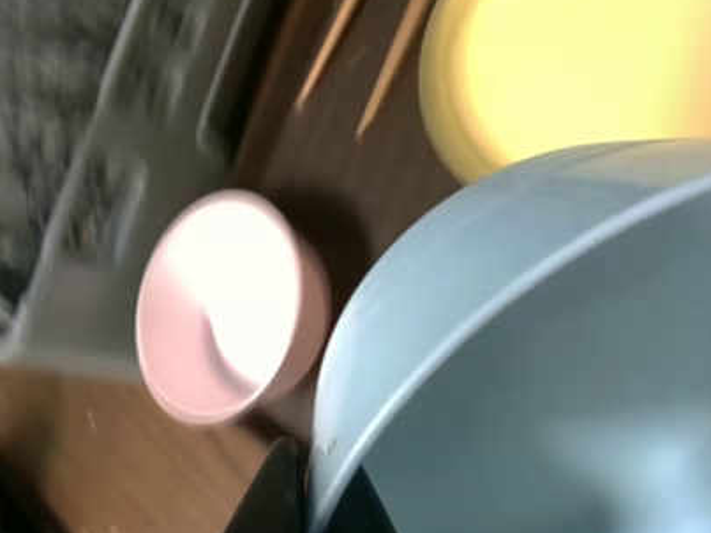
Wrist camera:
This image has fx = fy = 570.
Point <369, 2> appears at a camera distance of 13.6 inches.
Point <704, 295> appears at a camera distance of 5.2 inches.
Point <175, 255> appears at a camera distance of 13.1 inches.
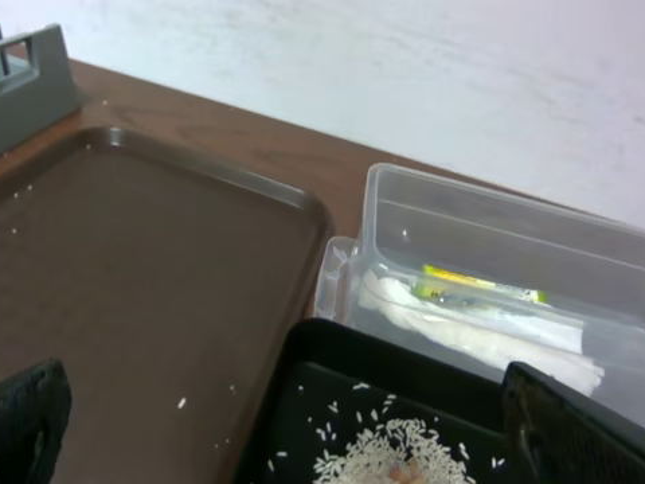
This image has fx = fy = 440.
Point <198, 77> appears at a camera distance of 23.5 inches.
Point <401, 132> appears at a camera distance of 23.6 inches.
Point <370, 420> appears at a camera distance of 12.0 inches.
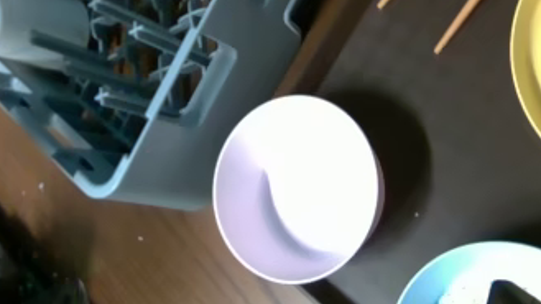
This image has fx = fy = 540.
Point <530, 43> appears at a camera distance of 12.5 inches.
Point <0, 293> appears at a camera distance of 18.5 inches.
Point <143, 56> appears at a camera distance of 18.9 inches.
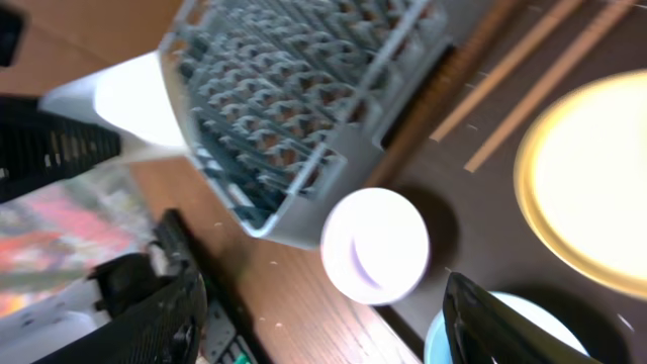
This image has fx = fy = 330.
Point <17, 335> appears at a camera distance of 13.2 inches.
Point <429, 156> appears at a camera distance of 15.0 inches.
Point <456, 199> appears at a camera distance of 13.9 inches.
